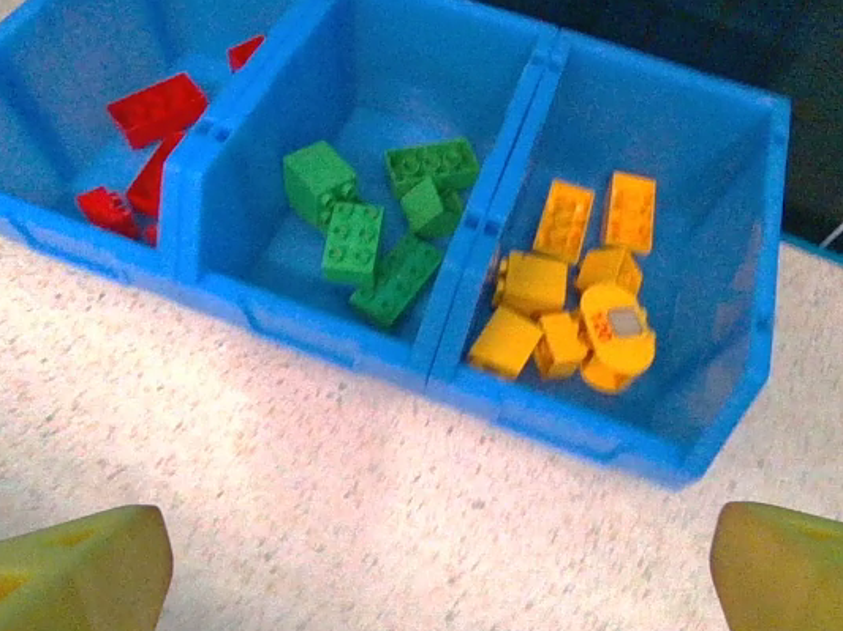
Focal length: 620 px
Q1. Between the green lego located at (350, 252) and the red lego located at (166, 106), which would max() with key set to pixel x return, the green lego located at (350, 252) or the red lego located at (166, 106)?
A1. The green lego.

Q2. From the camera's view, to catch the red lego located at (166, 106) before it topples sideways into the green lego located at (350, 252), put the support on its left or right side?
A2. Right.

